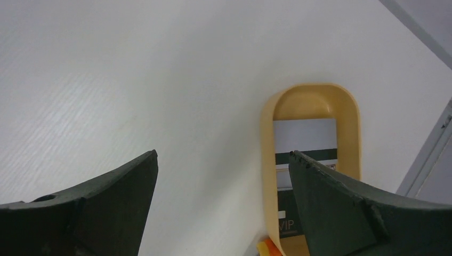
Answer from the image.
the tan tray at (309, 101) side relative to gripper (left/right) ... right
forward fingertip travel left to the tan tray (mm) ... 116
